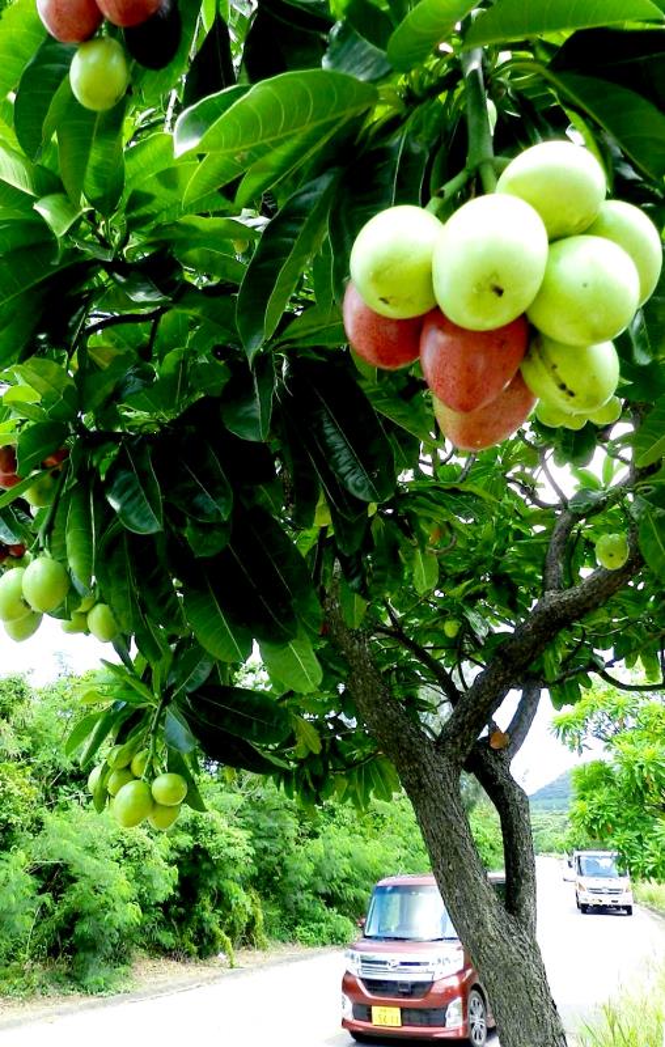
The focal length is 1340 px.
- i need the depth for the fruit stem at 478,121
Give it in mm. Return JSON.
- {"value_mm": 785}
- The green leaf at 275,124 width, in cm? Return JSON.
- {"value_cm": 5.2}
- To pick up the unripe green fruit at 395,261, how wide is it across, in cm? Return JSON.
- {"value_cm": 4.3}
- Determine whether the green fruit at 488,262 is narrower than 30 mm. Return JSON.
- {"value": false}
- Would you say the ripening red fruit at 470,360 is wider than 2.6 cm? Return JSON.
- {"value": true}
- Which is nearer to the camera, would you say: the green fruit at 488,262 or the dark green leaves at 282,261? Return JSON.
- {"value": "green fruit"}
